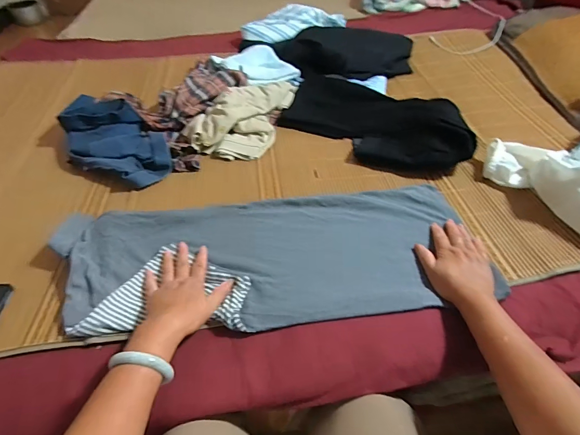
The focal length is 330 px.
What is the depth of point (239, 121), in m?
0.795
